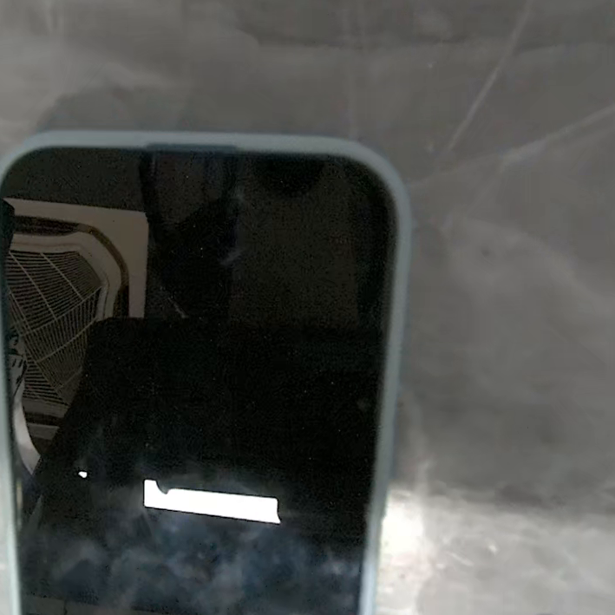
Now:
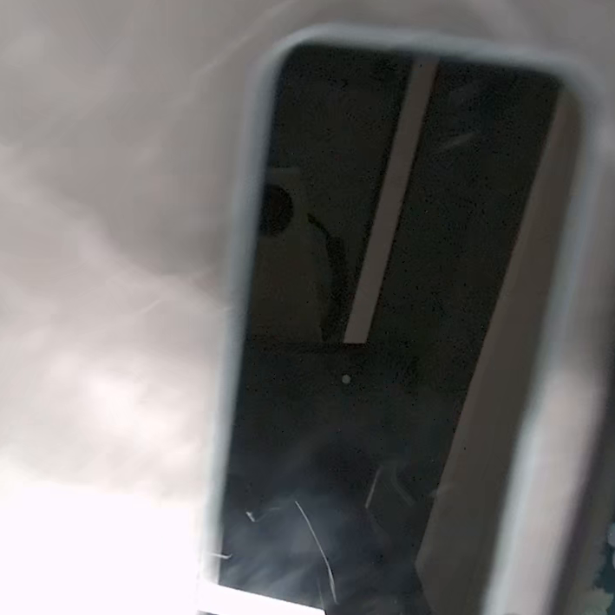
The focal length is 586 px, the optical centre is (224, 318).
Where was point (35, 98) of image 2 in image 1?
out of view
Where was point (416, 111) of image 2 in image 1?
out of view
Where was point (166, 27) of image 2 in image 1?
out of view
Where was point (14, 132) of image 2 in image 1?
out of view
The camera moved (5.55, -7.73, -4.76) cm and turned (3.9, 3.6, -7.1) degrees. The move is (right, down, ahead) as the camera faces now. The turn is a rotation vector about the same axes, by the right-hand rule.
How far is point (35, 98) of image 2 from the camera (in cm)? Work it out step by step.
In image 1: out of view, so can't triangulate
Depth: about 14.0 cm
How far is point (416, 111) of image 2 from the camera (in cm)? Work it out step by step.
In image 1: out of view, so can't triangulate
Depth: about 13.6 cm
